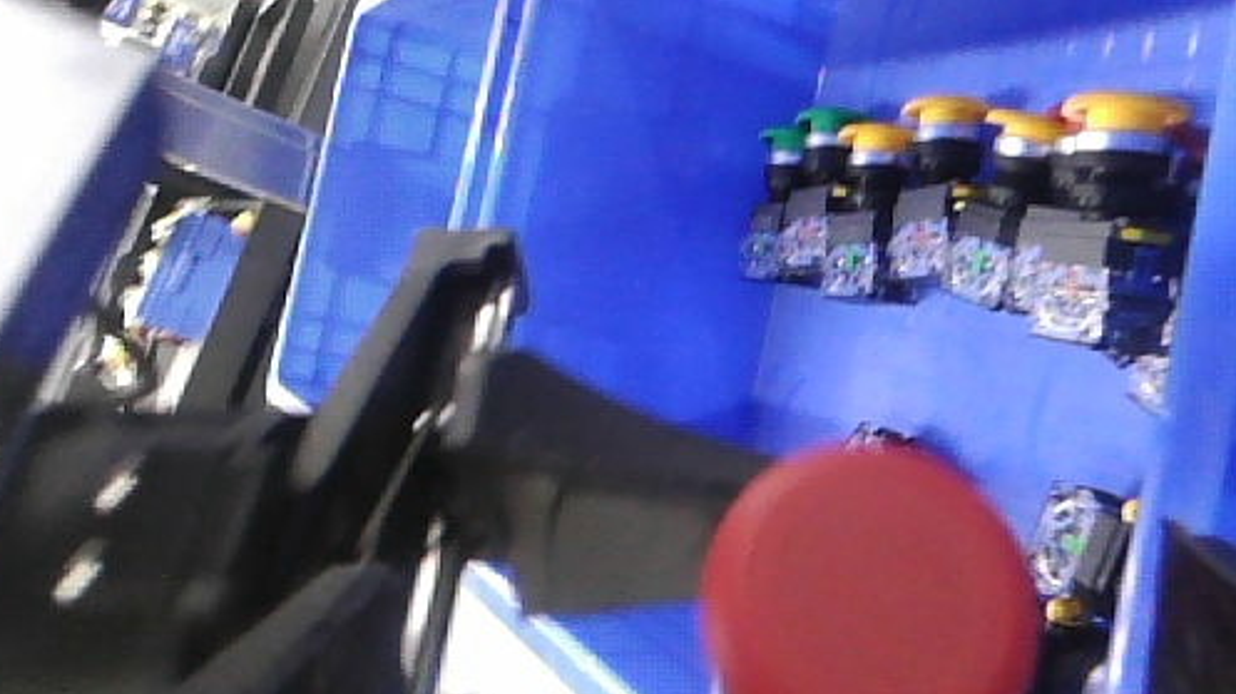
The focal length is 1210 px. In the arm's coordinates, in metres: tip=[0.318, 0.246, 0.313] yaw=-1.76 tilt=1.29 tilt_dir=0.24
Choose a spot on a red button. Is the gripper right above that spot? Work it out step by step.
Red button: pixel (871, 603)
Where the gripper would land: (832, 657)
Gap right in the picture ≈ 0.004 m
Gap up in the picture ≈ 0.005 m
Picture right, in the arm's axes = (cos(yaw), sin(yaw)) = (cos(-1.76), sin(-1.76)) = (-0.188, -0.982)
Picture up, in the arm's axes = (-sin(yaw), cos(yaw)) = (0.982, -0.188)
Move = gap right · picture right + gap up · picture up = 0.004 · (-0.188, -0.982) + 0.005 · (0.982, -0.188) = (0.004, -0.005) m
New position = tip + move = (0.318, 0.246) + (0.004, -0.005) = (0.322, 0.241) m
Length of the move = √(0.004² + (-0.005)²) = 0.006 m
Lined up (within 0.02 m)? 0.006 < 0.02, so yes
